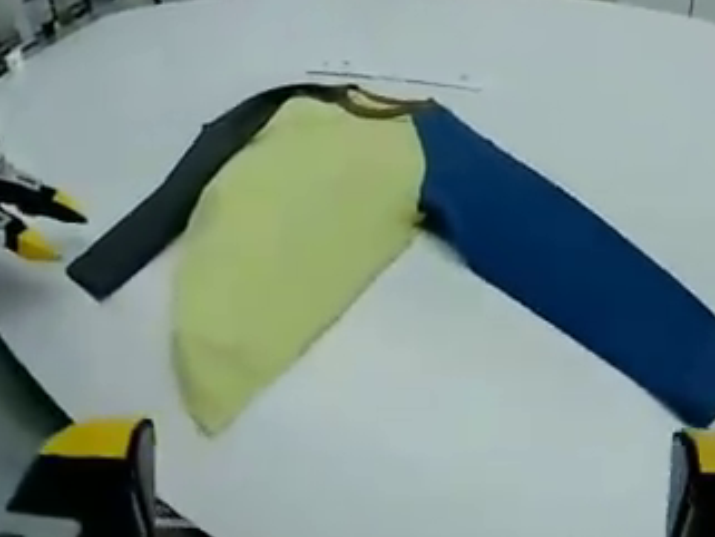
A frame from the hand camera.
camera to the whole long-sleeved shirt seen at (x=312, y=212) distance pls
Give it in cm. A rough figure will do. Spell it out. forty-two centimetres
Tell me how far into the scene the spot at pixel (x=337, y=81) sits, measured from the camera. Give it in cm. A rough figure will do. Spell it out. sixty-five centimetres
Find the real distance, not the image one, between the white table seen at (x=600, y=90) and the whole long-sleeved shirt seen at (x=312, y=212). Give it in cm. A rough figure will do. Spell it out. forty-two centimetres
